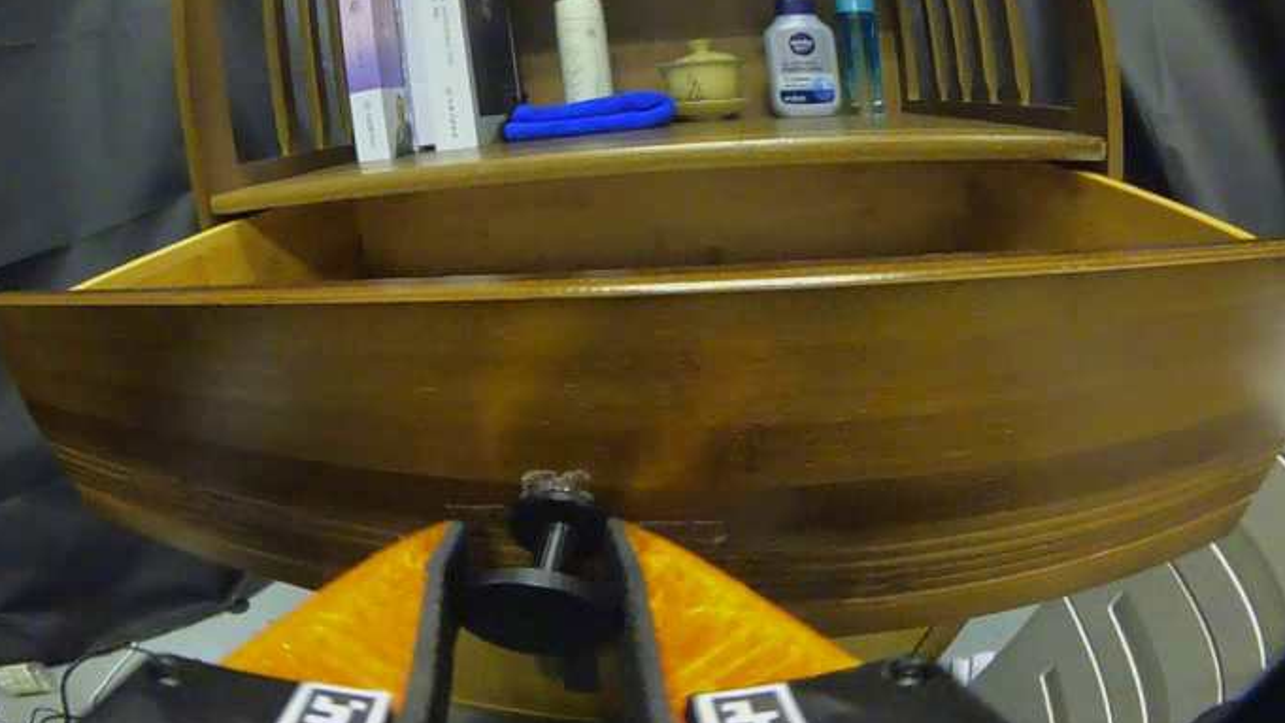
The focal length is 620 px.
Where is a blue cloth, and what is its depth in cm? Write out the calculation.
Position in the image: (621, 110)
Edges: (505, 124), (672, 105)
Apparent span = sqrt((672 - 505)^2 + (124 - 105)^2) = 168 px
Real span: about 13.5 cm
Depth = focal length * real span / apparent span = 620 * 13.5 / 168 = 49.8 cm
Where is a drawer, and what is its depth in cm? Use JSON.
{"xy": [923, 380], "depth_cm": 11.8}
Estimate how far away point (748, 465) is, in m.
0.14
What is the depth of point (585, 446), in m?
0.14
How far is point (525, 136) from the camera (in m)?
0.48
